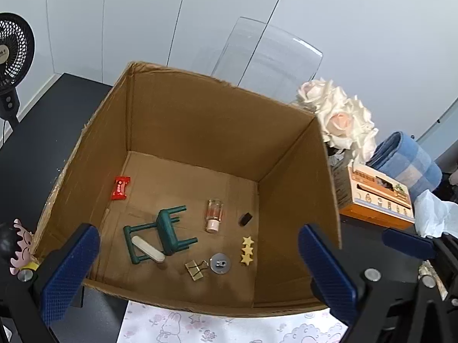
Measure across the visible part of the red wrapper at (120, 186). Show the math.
Real size ≈ 4.3 cm
Opposite edges: (117, 200), (123, 176)
Size in pixels = √((123 - 117)² + (200 - 176)²) = 25 px
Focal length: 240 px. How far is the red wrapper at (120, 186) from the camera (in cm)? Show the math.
Distance from the camera = focal length · real size / size in pixels = 240 · 4.3 / 25 = 41.3 cm
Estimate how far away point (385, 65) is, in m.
0.918
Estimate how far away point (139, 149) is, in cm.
44.5
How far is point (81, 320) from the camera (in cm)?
26.7
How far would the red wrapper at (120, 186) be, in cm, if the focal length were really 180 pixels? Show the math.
Distance from the camera = focal length · real size / size in pixels = 180 · 4.3 / 25 = 31.0 cm
